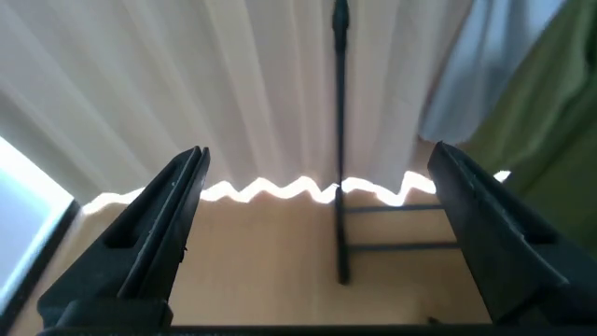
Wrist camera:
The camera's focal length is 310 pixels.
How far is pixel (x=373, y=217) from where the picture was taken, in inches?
48.2 in.
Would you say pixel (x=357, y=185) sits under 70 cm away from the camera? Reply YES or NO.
NO.
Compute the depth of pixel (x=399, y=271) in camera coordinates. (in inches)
42.2 in.
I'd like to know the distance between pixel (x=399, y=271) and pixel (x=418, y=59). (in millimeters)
706 mm.
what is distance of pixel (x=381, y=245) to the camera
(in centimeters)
113.8 cm.
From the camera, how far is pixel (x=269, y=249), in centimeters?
119.7 cm.
